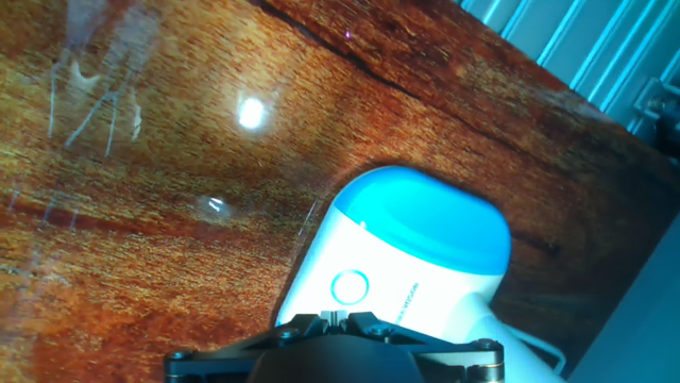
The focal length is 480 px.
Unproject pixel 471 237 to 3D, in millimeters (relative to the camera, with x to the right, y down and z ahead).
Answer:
(91, 36, 342)

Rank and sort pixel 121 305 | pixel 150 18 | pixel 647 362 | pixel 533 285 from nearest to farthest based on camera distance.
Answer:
pixel 150 18 < pixel 121 305 < pixel 533 285 < pixel 647 362

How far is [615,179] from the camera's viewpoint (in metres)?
0.410

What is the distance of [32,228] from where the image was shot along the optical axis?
26.8cm

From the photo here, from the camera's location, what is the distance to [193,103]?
0.276 m

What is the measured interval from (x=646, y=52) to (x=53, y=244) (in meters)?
0.440

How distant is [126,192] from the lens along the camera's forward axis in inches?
11.00

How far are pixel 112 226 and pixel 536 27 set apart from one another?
30.7cm

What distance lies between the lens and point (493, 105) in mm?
344

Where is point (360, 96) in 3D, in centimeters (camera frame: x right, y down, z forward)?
(1.1, -5.8, 30.8)

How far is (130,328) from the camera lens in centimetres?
30.9

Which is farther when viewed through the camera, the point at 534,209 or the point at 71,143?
the point at 534,209

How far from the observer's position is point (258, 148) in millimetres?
297

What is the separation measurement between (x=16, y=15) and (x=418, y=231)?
0.836 ft

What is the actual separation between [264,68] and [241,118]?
3.2 centimetres

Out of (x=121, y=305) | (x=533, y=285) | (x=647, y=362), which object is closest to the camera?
(x=121, y=305)

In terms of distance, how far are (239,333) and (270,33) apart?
20.3cm

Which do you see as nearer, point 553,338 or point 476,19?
point 476,19

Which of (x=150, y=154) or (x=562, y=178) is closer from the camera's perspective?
(x=150, y=154)

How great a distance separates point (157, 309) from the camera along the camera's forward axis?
0.311 meters

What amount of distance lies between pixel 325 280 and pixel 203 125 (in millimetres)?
125

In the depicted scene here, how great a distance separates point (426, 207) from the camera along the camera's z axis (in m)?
0.325

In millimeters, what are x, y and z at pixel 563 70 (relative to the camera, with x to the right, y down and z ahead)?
(163, -86, 357)
